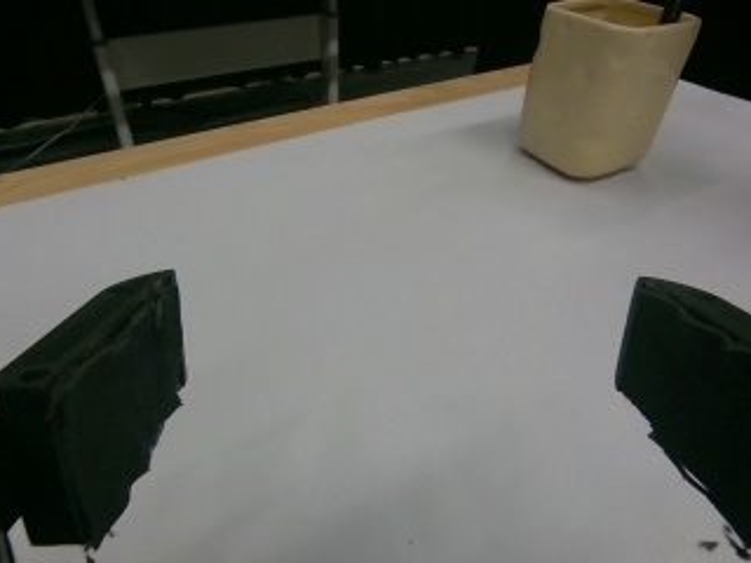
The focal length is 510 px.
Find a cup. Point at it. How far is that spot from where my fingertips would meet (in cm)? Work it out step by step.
Where the fingertips would meet: pixel (397, 315), depth ≈ 11.4 cm
Cup: pixel (601, 90), depth ≈ 34.4 cm
Forward = object depth - fingertip depth = 34.4 - 11.4 = 23.0 cm
Right of the fingertips ≈ 15.8 cm
Down from the fingertips ≈ -13.8 cm
Distance = √(forward² + right² + down²) = √(23.0² + 15.8² + (-13.8)²) = 31.1 cm
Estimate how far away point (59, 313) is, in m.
0.269
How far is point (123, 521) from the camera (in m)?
0.186
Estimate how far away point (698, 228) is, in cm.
34.7
